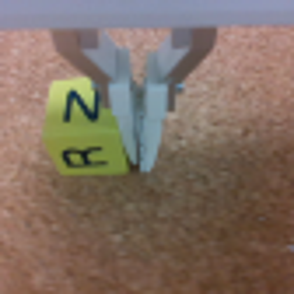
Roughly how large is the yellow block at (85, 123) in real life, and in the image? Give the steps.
Actual span ≈ 4.5 cm
Opposite edges: (85, 78), (85, 173)
Span in pixels = 173 − 78 = 95 px
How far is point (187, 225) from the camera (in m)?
0.165
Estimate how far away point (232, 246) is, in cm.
15.8
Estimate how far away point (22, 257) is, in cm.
16.2
